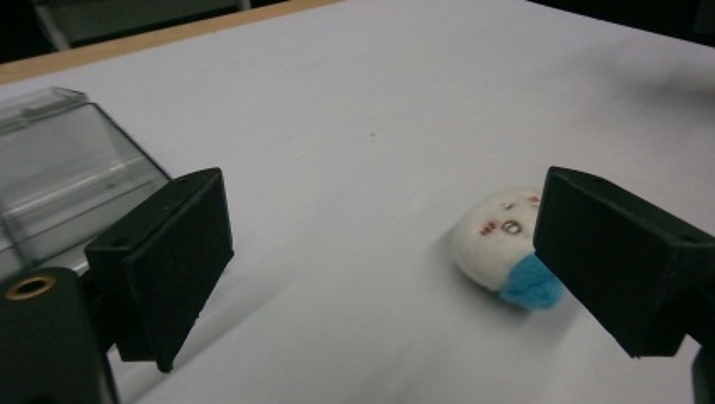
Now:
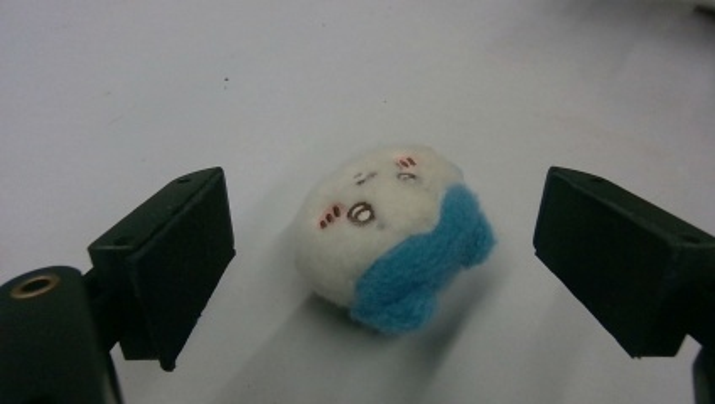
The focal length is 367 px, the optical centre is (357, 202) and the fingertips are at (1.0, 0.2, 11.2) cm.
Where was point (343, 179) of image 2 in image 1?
[492, 206]
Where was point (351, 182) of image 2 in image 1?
[500, 208]
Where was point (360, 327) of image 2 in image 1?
[504, 303]
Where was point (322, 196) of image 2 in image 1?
[480, 215]
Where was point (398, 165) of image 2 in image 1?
[530, 200]
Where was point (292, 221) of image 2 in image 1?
[449, 230]
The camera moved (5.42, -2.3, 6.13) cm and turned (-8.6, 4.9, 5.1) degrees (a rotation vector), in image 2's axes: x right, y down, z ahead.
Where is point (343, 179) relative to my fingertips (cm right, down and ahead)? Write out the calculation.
Same point in image 1: (492, 206)
Lens distortion: small
With the camera's turn undone = (492, 206) rotated by (8.6, -4.9, -5.1) degrees = (456, 141)
Parallax in x = 456 - 343 = 113 px
Pixels from centre = 456 - 357 = 99 px
Depth = (focal length * move right - pixels from centre * move ahead) / parallax = (367 * 5.42 - 99 * 6.13) / 113 = (1989.14 - 606.87) / 113 = 1382.27 / 113 = 12.2 cm
Right of the camera = (x - centre x) * depth / focal length = (343 - 357) * 12.2 / 367 = -0.5 cm
Down from the camera = (y - centre y) * depth / focal length = (179 - 202) * 12.2 / 367 = -0.8 cm
From the fingertips = (right, down, depth) - fingertips = (-0.5, -0.8, 12.2) - (1.0, 0.2, 11.2) = (-1.5, -1.0, 1.0) cm
Between the fingers? maybe
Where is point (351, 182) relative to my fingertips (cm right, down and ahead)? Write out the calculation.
Same point in image 1: (500, 208)
Lens distortion: small
With the camera's turn undone = (500, 208) rotated by (8.6, -4.9, -5.1) degrees = (464, 142)
Parallax in x = 464 - 351 = 113 px
Pixels from centre = 464 - 357 = 107 px
Depth = (focal length * move right - pixels from centre * move ahead) / parallax = (367 * 5.42 - 107 * 6.13) / 113 = (1989.14 - 655.91) / 113 = 1333.23 / 113 = 11.8 cm
Right of the camera = (x - centre x) * depth / focal length = (351 - 357) * 11.8 / 367 = -0.2 cm
Down from the camera = (y - centre y) * depth / focal length = (182 - 202) * 11.8 / 367 = -0.6 cm
From the fingertips = (right, down, depth) - fingertips = (-0.2, -0.6, 11.8) - (1.0, 0.2, 11.2) = (-1.2, -0.8, 0.6) cm
Between the fingers? maybe
